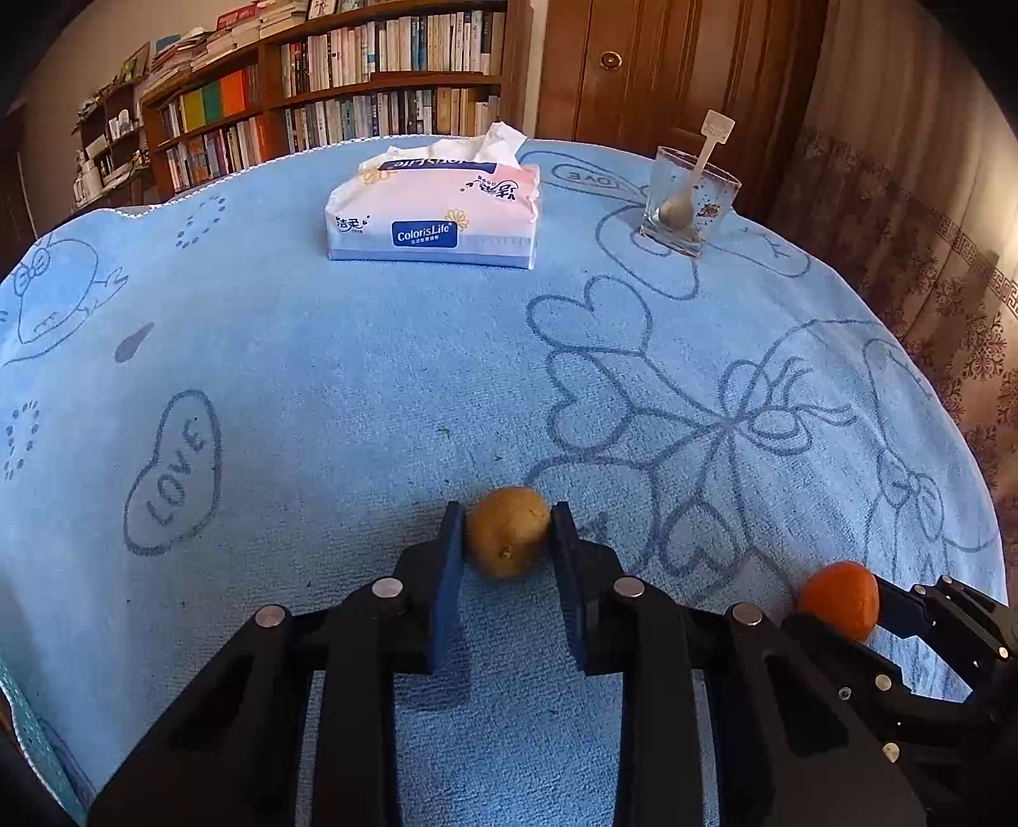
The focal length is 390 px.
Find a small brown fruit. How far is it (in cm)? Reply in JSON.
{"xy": [507, 527], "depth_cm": 10.9}
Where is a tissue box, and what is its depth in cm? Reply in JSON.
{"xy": [422, 208], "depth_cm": 19.1}
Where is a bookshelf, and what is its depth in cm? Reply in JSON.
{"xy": [266, 121], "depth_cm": 86.5}
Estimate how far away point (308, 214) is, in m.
0.250
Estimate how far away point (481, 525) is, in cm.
11.2
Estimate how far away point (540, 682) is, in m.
0.098
